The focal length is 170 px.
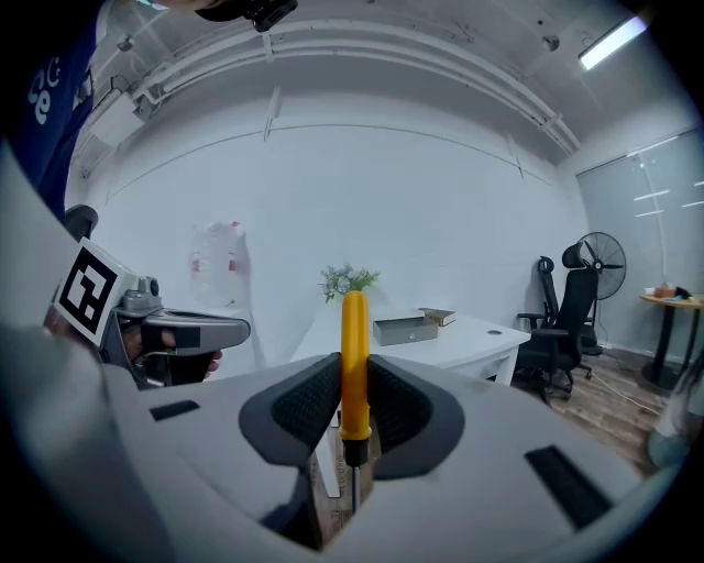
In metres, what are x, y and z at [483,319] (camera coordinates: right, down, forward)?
(0.994, 0.318, 1.063)

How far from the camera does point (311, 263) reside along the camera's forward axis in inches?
38.55

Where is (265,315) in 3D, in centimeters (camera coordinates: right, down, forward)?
(-54.9, 23.3, 95.6)

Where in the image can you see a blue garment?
(43, 88)

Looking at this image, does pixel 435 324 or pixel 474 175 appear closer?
pixel 435 324

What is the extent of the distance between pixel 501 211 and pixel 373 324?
4.746 ft

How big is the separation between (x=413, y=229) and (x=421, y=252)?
0.16m

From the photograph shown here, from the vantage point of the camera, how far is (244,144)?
93.4 cm

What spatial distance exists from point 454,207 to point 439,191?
0.16 m

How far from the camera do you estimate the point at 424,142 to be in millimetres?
1031

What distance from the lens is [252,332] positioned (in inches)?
36.87

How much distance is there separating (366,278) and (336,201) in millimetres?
538

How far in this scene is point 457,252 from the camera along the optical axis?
1044 mm

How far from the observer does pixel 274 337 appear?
958mm

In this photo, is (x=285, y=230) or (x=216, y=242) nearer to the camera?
(x=216, y=242)

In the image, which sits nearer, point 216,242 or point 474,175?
point 216,242

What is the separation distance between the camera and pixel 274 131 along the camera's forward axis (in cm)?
95.0

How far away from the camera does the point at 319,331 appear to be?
0.76 m
